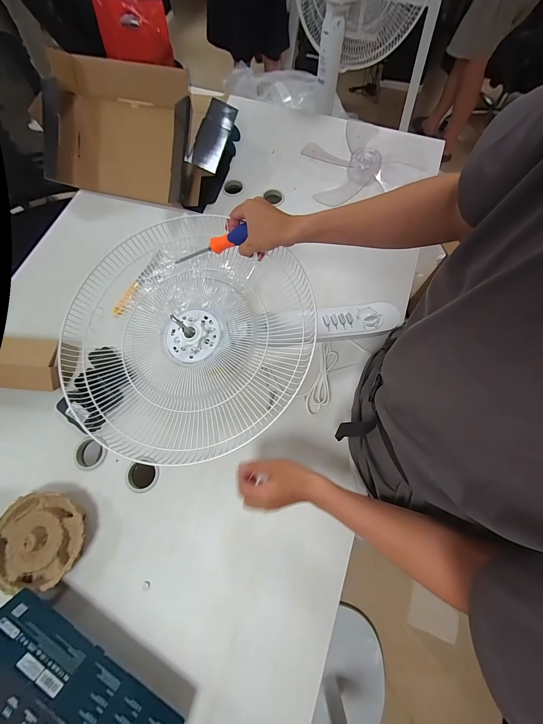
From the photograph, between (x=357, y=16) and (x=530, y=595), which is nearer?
(x=530, y=595)

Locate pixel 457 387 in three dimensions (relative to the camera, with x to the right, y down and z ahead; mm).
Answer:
(183, 25, 280)

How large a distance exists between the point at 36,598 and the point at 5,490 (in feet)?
0.711

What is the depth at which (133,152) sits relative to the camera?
79.6 cm

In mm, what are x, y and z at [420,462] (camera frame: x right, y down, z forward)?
(176, 118, 337)

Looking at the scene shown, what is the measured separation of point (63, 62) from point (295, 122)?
598 mm

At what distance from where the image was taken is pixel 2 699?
390mm

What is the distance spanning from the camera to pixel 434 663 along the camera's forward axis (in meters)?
1.106

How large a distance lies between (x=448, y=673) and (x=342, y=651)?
0.452 meters

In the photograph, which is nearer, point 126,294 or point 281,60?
point 126,294

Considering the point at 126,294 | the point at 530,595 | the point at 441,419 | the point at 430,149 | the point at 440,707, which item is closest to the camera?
the point at 530,595

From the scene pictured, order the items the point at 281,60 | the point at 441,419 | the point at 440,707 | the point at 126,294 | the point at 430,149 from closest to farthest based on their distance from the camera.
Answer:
the point at 441,419 → the point at 126,294 → the point at 430,149 → the point at 440,707 → the point at 281,60

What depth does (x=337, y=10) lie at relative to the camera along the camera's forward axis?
79.1 centimetres

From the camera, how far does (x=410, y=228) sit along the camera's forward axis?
16.09 inches

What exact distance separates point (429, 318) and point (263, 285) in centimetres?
42.4

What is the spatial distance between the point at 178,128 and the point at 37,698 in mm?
1159

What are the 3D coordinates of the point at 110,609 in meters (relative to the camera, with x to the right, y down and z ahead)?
(-0.282, 0.433, 0.498)

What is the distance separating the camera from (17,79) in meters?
1.172

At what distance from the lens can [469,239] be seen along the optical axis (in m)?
0.291

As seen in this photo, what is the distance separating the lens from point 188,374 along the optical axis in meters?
0.504

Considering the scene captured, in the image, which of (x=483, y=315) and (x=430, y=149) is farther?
(x=430, y=149)

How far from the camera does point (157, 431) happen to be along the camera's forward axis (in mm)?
475

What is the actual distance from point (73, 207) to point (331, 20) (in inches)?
35.61
